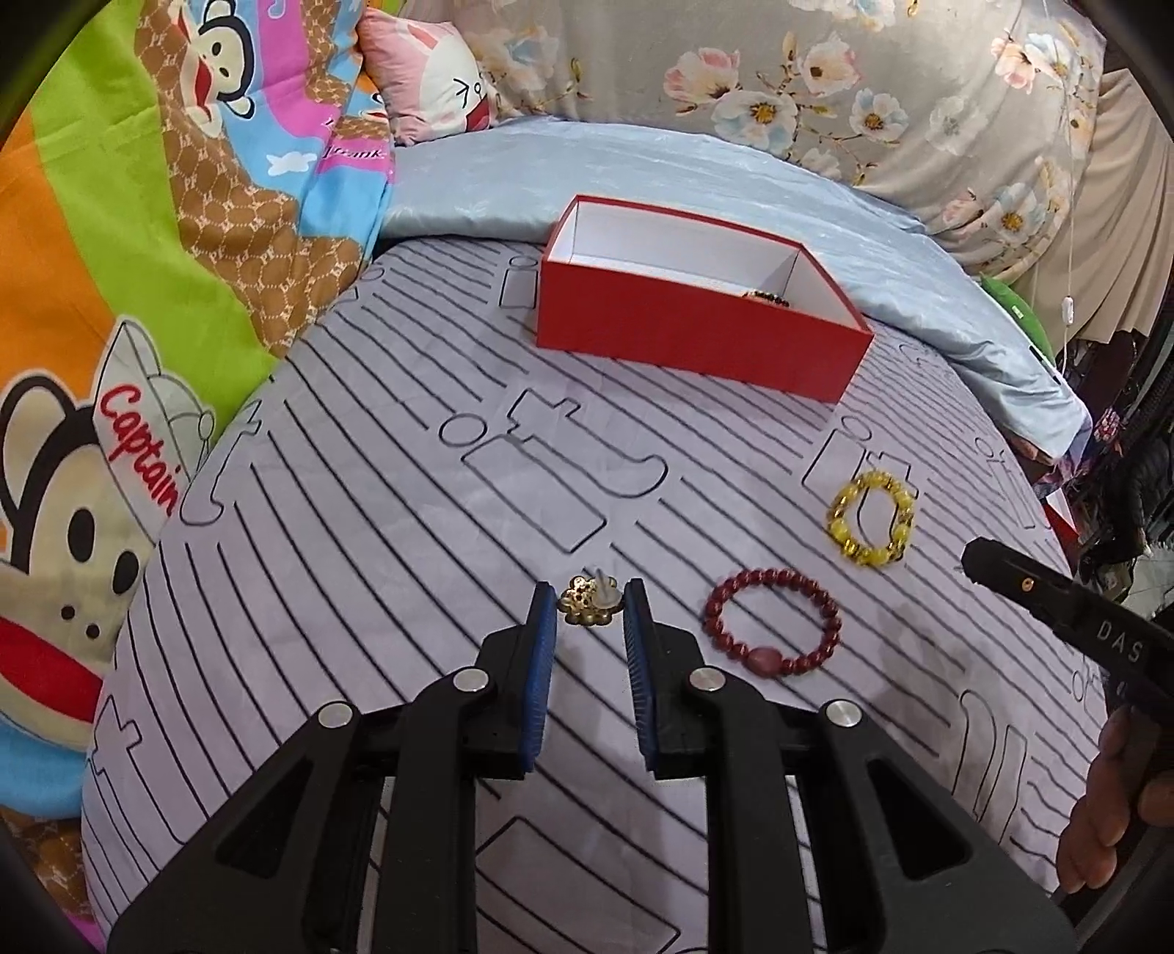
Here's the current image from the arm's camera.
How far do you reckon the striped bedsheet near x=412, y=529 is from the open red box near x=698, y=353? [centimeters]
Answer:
20.9 cm
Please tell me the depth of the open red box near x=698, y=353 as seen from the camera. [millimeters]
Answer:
287 mm
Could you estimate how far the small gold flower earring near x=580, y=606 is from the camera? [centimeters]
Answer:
12.6 cm
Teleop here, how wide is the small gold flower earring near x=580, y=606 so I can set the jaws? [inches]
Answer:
0.6 in
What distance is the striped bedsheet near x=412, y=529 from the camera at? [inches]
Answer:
7.7 in
